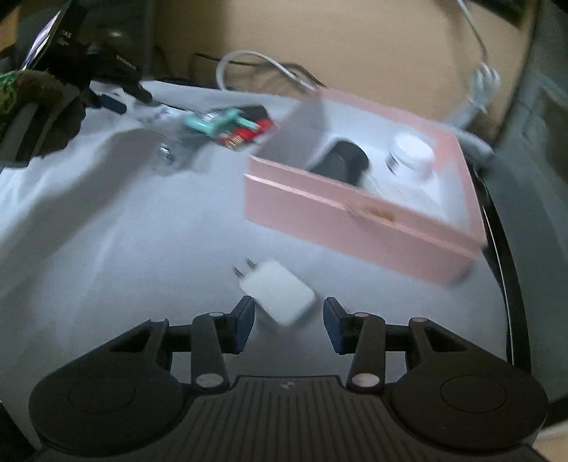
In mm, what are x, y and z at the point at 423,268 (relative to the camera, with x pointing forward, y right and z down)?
(205, 115, 26)

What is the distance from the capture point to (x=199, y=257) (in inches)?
8.29

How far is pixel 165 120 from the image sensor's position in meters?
0.347

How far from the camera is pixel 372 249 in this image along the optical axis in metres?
0.212

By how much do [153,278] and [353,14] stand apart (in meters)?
0.443

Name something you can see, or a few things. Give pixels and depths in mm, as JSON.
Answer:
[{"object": "white plug charger", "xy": [277, 295], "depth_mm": 173}, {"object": "pink box", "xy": [355, 210], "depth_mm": 190}, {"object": "grey cloth", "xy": [124, 231], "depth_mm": 219}]

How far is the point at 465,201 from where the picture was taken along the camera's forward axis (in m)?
0.217

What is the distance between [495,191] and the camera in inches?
10.40

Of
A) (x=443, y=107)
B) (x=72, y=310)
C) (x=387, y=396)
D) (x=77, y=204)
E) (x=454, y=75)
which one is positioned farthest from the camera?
(x=443, y=107)

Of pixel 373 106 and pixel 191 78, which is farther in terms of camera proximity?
pixel 191 78

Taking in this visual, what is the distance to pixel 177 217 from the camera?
0.773ft

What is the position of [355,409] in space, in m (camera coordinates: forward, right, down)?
(0.046, 0.014, 0.036)

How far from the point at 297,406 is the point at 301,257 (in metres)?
0.174

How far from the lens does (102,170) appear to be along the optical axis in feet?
0.893

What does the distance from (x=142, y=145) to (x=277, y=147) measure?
21.0 cm

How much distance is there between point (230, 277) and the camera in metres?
0.202

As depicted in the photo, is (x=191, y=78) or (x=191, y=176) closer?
(x=191, y=176)

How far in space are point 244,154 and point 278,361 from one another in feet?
0.789
